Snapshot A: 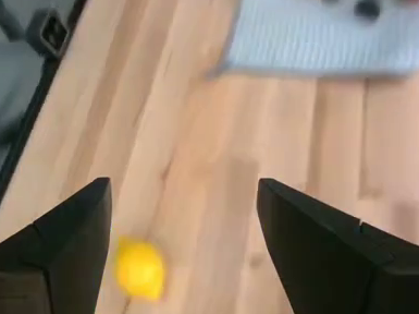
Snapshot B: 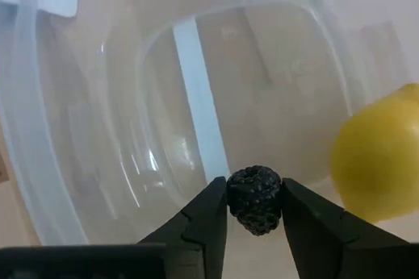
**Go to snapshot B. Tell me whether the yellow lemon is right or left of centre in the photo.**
right

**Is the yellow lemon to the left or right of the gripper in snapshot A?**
left

